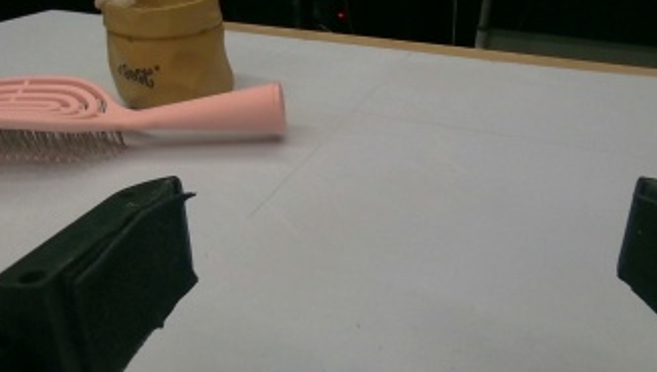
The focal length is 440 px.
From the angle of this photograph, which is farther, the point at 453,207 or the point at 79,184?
the point at 79,184

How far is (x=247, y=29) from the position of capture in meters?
0.574

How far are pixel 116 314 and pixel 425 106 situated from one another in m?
0.284

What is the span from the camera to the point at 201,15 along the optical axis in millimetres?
294

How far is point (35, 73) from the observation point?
41.3 centimetres

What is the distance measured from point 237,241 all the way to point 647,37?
1666 millimetres

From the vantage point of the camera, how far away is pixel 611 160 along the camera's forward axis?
24.4cm

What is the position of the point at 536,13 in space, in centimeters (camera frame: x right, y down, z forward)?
(73.6, -61.2, 148.1)

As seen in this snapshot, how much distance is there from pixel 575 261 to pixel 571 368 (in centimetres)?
5.6

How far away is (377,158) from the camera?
0.263 metres

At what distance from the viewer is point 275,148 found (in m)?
0.280

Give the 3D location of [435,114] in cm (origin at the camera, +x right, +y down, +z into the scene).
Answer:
(7.7, -5.1, 30.9)

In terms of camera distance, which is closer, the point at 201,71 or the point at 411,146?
the point at 411,146

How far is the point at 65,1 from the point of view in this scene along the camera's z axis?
1.128 metres

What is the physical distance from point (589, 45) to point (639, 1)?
192mm

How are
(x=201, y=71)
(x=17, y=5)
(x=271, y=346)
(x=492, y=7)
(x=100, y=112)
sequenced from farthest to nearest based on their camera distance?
(x=492, y=7) > (x=17, y=5) > (x=201, y=71) > (x=100, y=112) > (x=271, y=346)

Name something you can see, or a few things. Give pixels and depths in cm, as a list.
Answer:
- hairbrush [100, 114]: 27.6 cm
- pot [162, 45]: 29.1 cm

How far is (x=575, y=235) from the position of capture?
0.195 m
